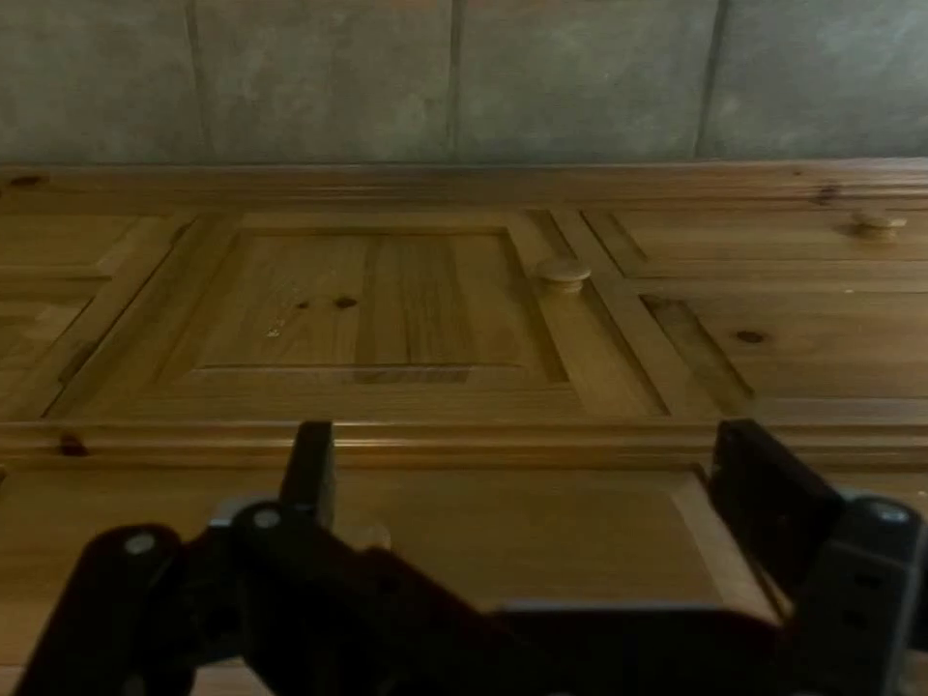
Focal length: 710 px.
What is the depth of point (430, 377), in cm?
47.1
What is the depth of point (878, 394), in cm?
44.3
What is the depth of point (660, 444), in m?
0.394
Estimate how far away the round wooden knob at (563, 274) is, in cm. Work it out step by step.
Real size ≈ 4.4 cm
Opposite edges: (535, 270), (587, 278)
Apparent size = sqrt((587 - 535)^2 + (278 - 270)^2) = 53 px
Depth = focal length * real size / apparent size = 710 * 4.4 / 53 = 58.9 cm
